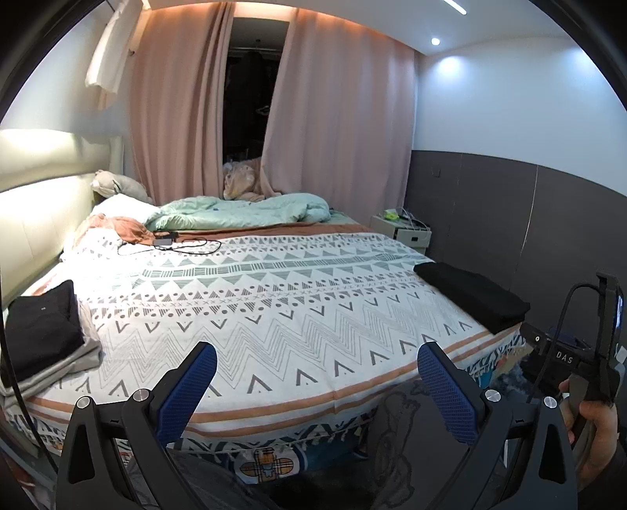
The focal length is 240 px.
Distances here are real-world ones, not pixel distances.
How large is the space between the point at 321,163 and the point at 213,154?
896 millimetres

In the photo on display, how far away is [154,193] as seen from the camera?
1559 millimetres

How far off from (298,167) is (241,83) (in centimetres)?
103.1

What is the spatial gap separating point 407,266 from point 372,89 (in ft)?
6.03

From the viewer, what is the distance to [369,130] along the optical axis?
1.89 m

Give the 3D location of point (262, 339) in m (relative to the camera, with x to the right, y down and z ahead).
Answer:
(-0.102, 0.129, 0.456)

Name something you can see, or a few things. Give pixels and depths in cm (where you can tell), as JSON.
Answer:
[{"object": "cable", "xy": [169, 247]}, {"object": "patterned bed", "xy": [274, 314], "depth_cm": 54.3}]

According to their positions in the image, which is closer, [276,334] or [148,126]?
[276,334]

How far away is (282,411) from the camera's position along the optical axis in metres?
0.32

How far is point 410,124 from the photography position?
1.99m

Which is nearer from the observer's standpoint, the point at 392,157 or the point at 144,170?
the point at 144,170

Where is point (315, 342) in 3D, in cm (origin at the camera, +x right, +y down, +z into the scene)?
(0.3, 13.6, 46.5)

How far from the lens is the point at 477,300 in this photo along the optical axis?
63.3 cm

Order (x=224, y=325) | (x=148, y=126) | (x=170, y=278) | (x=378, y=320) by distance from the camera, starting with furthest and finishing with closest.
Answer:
(x=148, y=126) → (x=170, y=278) → (x=378, y=320) → (x=224, y=325)

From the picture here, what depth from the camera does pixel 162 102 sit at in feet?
4.07

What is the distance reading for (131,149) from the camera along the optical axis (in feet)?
4.33

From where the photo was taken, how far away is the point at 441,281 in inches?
30.88

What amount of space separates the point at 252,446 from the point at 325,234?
45.16 inches
